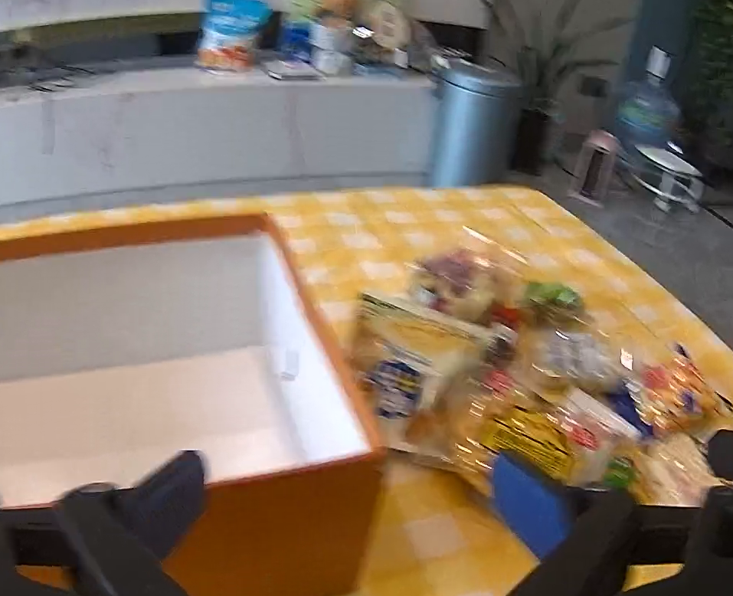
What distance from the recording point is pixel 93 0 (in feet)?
4.52

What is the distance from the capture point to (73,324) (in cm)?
34.7

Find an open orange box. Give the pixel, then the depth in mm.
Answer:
[224, 501], 202 mm

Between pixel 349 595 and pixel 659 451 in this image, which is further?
pixel 659 451

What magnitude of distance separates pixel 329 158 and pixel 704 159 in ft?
4.83

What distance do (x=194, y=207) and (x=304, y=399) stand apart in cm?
34.6

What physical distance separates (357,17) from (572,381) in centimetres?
155.4

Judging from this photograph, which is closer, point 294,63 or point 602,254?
point 602,254

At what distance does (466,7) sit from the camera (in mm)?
1827

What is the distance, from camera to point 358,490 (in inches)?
9.00

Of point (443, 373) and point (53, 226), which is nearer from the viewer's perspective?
point (443, 373)

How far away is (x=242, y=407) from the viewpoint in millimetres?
372

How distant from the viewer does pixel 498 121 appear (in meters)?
1.59

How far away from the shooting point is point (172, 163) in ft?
4.97

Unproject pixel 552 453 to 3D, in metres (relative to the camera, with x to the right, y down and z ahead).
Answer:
(0.117, 0.096, 0.338)

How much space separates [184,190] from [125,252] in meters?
1.29

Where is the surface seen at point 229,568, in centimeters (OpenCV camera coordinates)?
(-6.0, 11.7, 22.7)

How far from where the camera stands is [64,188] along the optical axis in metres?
1.41
